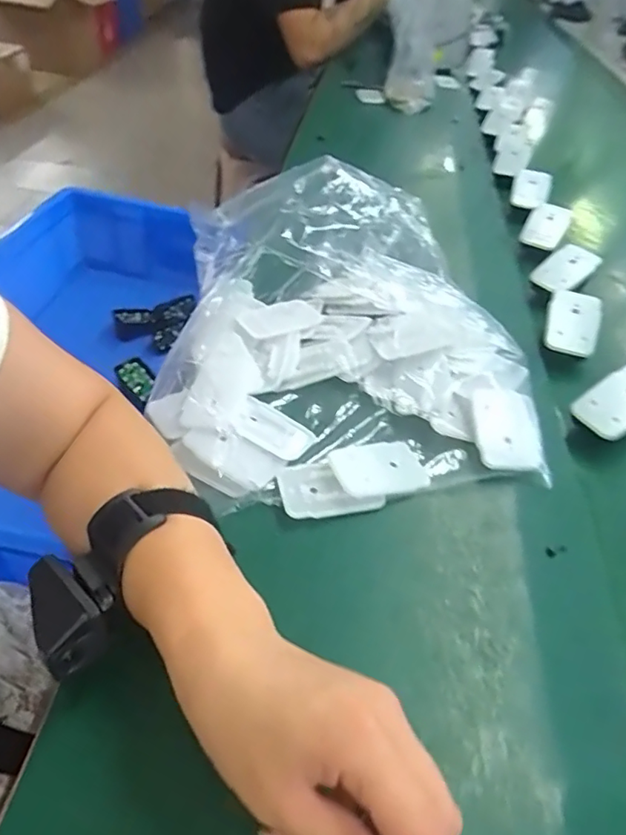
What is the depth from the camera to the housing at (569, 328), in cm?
51.0
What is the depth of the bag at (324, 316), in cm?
44.4
